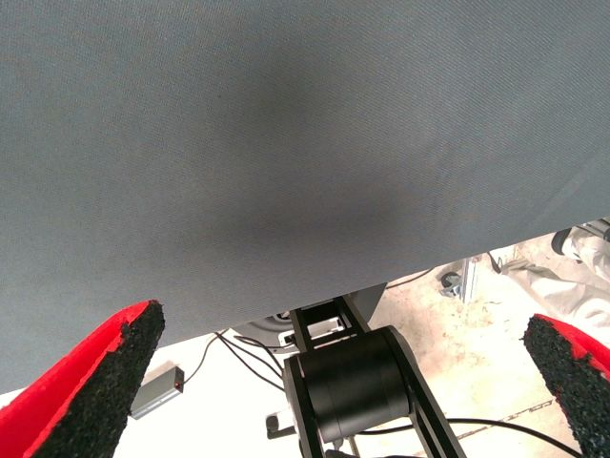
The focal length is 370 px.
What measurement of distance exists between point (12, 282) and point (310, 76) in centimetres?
16.2

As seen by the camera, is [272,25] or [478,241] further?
[478,241]

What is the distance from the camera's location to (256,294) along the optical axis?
0.661 feet

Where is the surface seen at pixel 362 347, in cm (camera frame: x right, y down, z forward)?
(6.9, 15.4, 49.6)

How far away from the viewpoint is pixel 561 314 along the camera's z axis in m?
1.09

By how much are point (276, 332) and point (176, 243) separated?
0.80 m

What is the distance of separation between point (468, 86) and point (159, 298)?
0.18 meters

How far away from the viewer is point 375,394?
1.528 feet

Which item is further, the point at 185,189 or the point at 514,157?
the point at 514,157

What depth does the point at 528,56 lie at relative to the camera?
0.566 ft

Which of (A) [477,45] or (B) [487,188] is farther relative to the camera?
(B) [487,188]

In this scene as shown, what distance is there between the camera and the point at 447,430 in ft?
1.33

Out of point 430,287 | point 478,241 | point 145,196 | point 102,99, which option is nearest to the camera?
point 102,99

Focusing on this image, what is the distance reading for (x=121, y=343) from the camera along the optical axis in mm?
77

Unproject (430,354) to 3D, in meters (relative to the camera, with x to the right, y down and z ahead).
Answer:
(0.509, 0.521, 1.581)

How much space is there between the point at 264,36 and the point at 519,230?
18.3 centimetres

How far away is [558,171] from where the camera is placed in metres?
0.21

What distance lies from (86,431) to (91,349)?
15mm

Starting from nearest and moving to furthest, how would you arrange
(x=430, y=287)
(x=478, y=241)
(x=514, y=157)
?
(x=514, y=157) < (x=478, y=241) < (x=430, y=287)

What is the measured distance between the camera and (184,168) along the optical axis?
16.0 cm

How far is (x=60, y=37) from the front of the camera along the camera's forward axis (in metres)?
0.13

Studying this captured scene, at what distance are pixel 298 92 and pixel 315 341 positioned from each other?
0.48 metres

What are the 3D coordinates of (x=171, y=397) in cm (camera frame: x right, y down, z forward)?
(-48.3, 56.7, 126.8)
